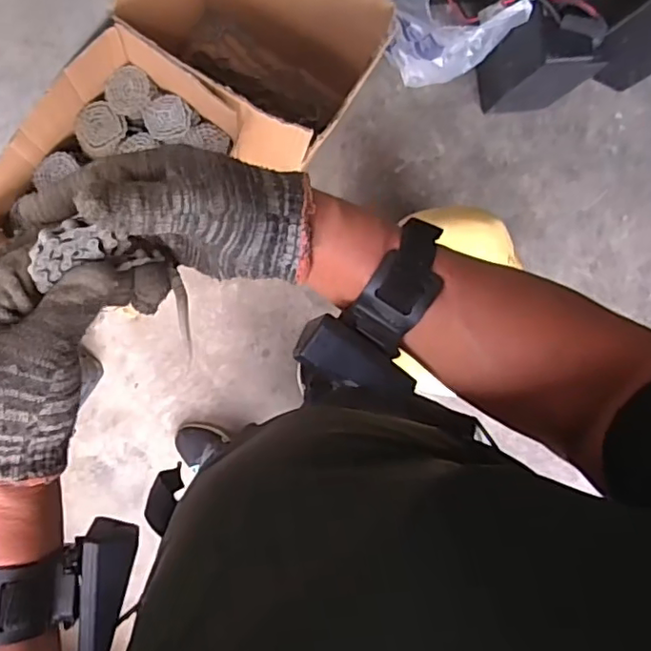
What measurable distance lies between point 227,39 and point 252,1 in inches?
6.56

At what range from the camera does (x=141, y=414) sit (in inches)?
51.69

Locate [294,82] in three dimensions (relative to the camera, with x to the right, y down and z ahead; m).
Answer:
(-0.092, -0.599, 1.349)

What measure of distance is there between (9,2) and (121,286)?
2.125 feet

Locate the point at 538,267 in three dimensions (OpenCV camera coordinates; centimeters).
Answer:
(48.8, -15.5, 149.5)

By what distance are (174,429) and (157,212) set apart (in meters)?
1.096

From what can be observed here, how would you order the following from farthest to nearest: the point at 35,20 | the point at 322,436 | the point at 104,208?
the point at 35,20
the point at 322,436
the point at 104,208

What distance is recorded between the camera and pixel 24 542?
292 millimetres

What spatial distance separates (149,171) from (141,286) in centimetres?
6.9

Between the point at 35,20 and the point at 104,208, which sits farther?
the point at 35,20

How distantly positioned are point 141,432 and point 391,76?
1.043m

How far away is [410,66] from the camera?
52.57 inches

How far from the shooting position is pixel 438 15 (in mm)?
1424

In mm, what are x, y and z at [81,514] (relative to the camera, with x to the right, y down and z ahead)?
(-581, 430, 1302)

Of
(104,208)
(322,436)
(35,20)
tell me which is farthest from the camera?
(35,20)

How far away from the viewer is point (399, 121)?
1408mm

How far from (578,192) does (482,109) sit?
30.4 centimetres

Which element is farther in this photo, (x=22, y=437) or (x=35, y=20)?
(x=35, y=20)

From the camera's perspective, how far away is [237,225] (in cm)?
30.2

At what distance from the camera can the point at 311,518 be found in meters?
0.283

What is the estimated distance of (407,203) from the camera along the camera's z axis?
1.426m

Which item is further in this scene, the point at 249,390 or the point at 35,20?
the point at 249,390

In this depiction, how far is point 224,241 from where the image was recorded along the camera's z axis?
30.7 centimetres
